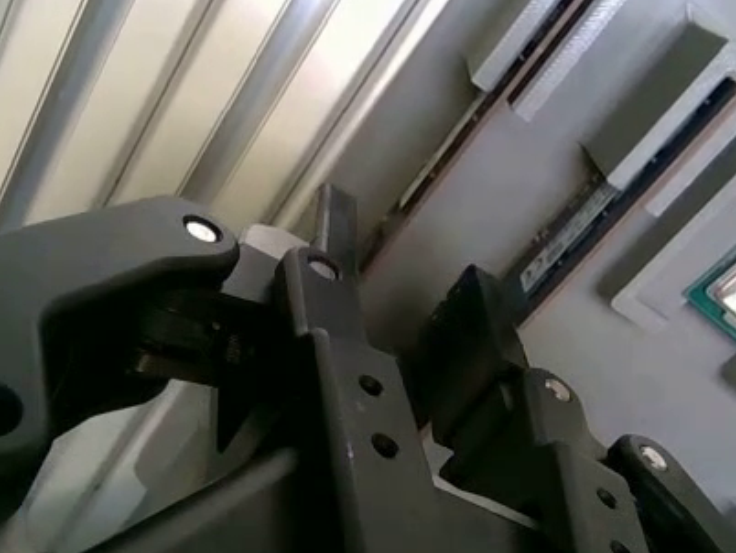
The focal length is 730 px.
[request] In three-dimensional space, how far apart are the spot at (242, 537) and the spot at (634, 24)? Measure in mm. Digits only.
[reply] 140
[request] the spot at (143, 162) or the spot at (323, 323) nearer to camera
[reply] spot at (323, 323)
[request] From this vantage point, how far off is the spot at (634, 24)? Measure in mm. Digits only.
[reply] 159
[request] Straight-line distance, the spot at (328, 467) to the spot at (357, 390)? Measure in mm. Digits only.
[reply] 14
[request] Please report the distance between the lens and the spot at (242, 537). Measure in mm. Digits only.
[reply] 69
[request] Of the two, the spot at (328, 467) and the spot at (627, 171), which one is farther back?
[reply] spot at (627, 171)
